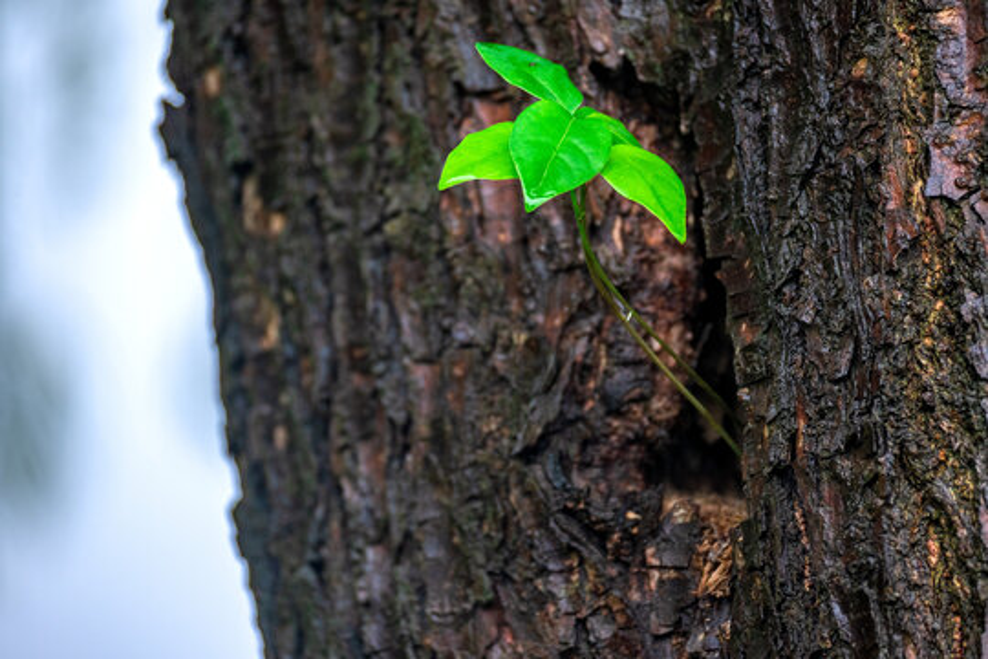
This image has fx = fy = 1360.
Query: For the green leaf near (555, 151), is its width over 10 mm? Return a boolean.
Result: true
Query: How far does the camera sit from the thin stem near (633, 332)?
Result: Maybe 45.5 cm.
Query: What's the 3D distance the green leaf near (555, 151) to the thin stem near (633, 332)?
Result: Somewhere around 8.9 cm.
